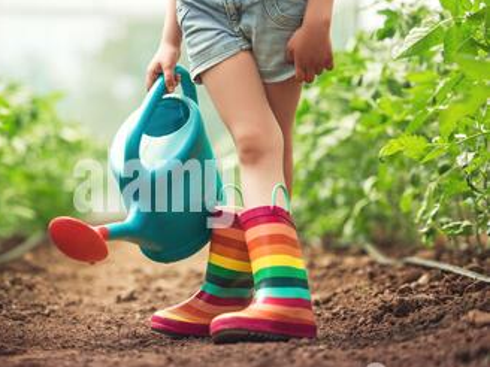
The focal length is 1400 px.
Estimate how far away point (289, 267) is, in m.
2.188
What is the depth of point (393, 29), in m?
2.585
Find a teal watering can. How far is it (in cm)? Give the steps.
Position in the image: (154, 182)
Endpoints: (96, 261), (194, 85)
Size in pixels = √((194 − 96)² + (261 − 85)²) = 201 px
Real size ≈ 33.6 cm
Depth = focal length × real size ÷ size in pixels = 1400 × 33.6 ÷ 201 = 234.0 cm
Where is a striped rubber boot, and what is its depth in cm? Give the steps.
Position in the image: (271, 282)
Endpoints: (266, 340), (280, 185)
Size in pixels = √((280 − 266)² + (340 − 185)²) = 156 px
Real size ≈ 24.3 cm
Depth = focal length × real size ÷ size in pixels = 1400 × 24.3 ÷ 156 = 218.1 cm
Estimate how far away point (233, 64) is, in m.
2.269
